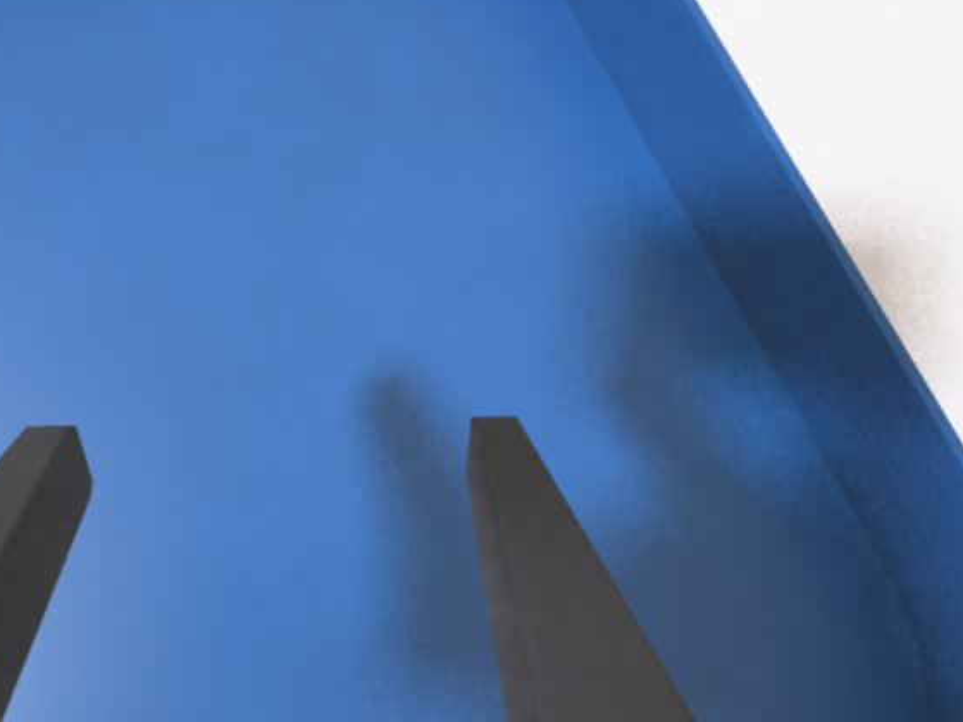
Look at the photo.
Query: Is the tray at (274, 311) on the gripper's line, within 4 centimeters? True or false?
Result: True.
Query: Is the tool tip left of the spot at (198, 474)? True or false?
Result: False.
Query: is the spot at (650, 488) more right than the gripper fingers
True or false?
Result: True.
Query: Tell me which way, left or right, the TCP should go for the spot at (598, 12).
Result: Right.
